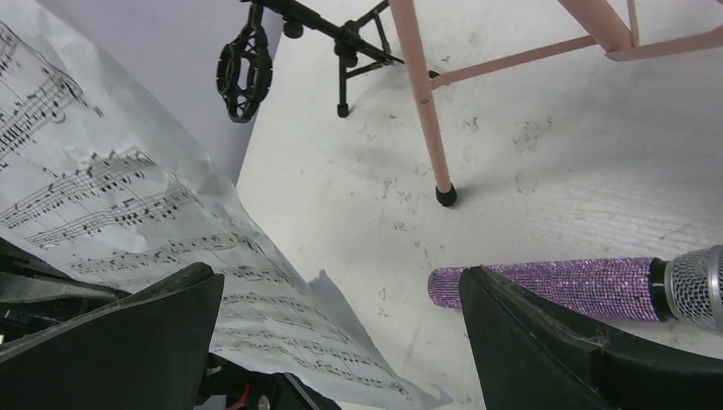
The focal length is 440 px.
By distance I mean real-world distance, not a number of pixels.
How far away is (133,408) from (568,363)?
0.285 ft

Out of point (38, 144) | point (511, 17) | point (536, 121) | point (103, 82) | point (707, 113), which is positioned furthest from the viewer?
point (511, 17)

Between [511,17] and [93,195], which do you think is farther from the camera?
[511,17]

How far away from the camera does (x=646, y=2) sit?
1.134 ft

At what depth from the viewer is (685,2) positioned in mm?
325

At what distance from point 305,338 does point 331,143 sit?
449 mm

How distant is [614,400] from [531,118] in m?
0.37

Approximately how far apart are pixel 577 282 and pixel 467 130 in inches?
7.93

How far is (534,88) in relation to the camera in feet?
1.33

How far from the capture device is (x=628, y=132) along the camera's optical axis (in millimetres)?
335

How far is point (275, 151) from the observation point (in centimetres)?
76.3

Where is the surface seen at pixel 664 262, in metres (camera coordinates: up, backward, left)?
(-0.036, -0.275, -0.190)

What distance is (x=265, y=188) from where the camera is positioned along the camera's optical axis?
2.498ft

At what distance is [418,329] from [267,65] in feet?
0.99

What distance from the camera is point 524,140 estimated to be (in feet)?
1.31

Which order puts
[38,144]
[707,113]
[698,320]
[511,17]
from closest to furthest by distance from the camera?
[38,144] → [698,320] → [707,113] → [511,17]

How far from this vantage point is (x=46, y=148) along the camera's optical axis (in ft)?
0.44

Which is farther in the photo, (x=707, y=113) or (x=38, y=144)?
(x=707, y=113)

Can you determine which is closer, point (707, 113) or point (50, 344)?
point (50, 344)

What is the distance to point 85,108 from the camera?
113 millimetres

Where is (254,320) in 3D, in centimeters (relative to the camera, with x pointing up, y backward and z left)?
(-5.7, -21.3, 5.3)

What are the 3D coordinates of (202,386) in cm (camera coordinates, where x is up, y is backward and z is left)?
(-26.1, -60.9, 22.9)

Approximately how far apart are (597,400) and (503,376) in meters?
0.04
